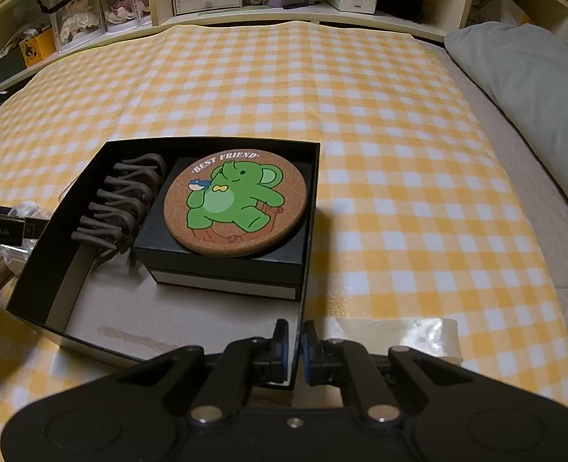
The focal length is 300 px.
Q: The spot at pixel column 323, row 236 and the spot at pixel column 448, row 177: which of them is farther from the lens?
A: I think the spot at pixel column 448, row 177.
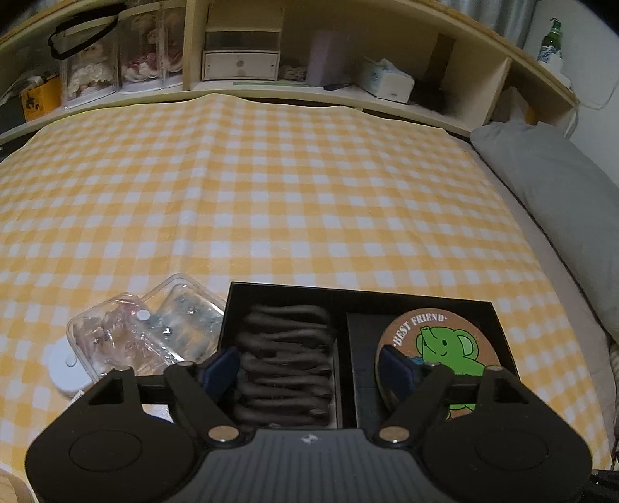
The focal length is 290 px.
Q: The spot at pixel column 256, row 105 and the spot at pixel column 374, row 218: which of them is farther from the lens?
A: I think the spot at pixel column 256, row 105.
